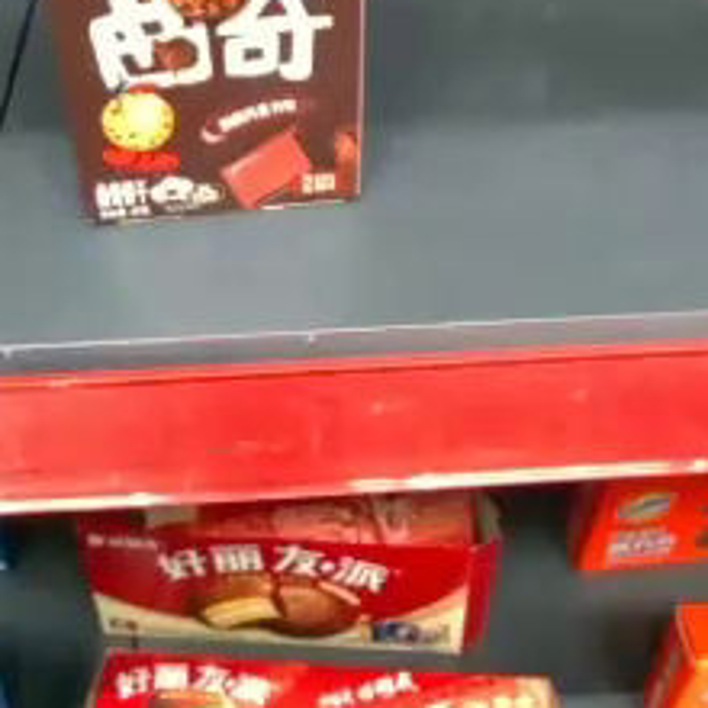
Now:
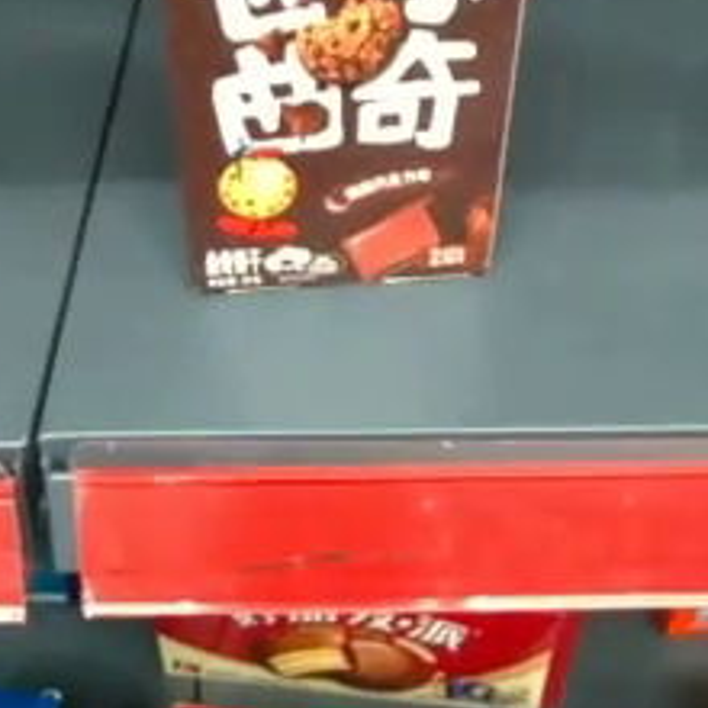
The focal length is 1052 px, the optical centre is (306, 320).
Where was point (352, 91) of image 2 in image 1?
[216, 27]
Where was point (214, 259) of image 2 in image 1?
[103, 191]
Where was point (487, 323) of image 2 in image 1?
[361, 244]
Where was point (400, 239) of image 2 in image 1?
[274, 168]
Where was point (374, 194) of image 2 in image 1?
[246, 125]
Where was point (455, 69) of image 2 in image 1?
[308, 4]
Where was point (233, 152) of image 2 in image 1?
[113, 88]
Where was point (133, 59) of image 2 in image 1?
[33, 28]
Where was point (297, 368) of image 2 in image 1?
[181, 284]
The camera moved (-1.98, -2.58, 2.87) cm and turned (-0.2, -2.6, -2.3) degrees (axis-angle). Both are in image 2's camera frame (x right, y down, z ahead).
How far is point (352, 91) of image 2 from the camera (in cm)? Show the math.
Match in image 1: (216, 27)
Lens distortion: small
Without the rotation = (216, 27) rotated by (0.2, 2.6, 2.3) degrees = (276, 21)
Disparity in x = 276 - 352 = -76 px
Pixels from centre = 276 - 306 = -30 px
Depth = (focal length * move right - pixels from centre * move ahead) / disparity = (1052 * (-1.98) - (-30) * 2.87) / (-76) = (-2082.96 - (-86.1)) / (-76) = -1996.86 / (-76) = 26.3 cm
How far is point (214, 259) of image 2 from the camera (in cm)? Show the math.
Match in image 1: (103, 191)
Lens distortion: small
Without the rotation = (103, 191) rotated by (0.2, 2.6, 2.3) degrees = (157, 181)
Disparity in y = 181 - 259 = -78 px
Pixels from centre = 181 - 320 = -139 px
Depth = (focal length * move down - pixels from centre * move ahead) / disparity = (1052 * (-2.58) - (-139) * 2.87) / (-78) = (-2714.16 - (-398.93)) / (-78) = -2315.23 / (-78) = 29.7 cm
